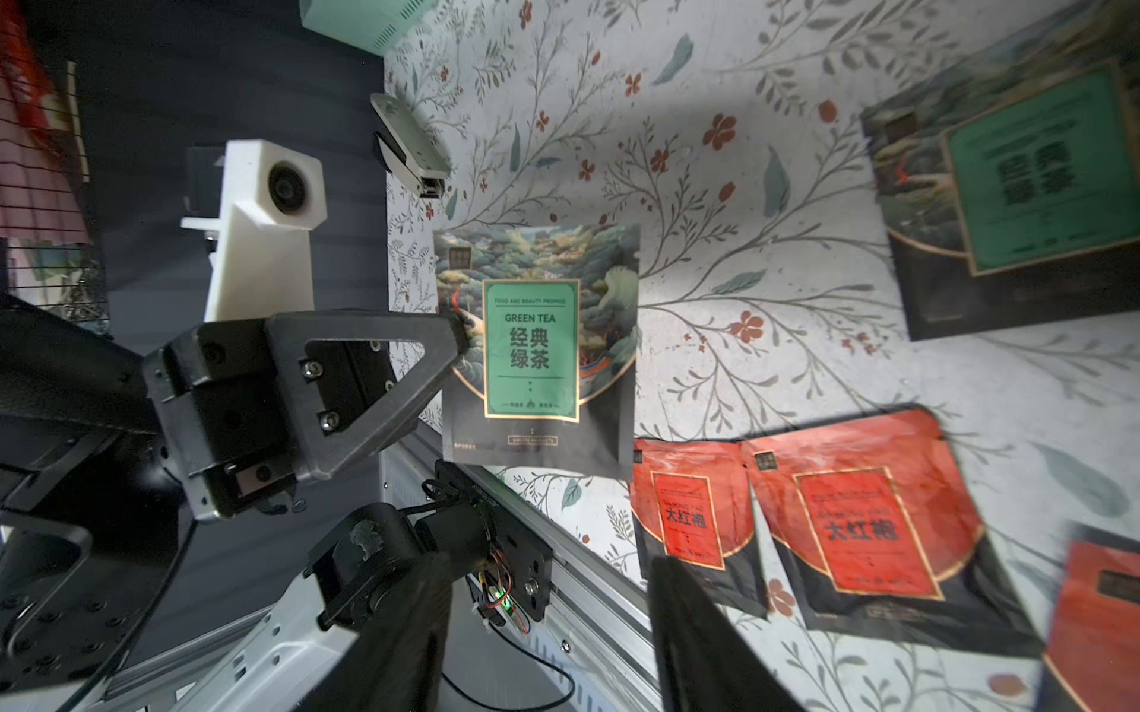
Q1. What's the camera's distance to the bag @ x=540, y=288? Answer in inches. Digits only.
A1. 5.7

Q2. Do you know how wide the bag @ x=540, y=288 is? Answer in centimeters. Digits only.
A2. 6.5

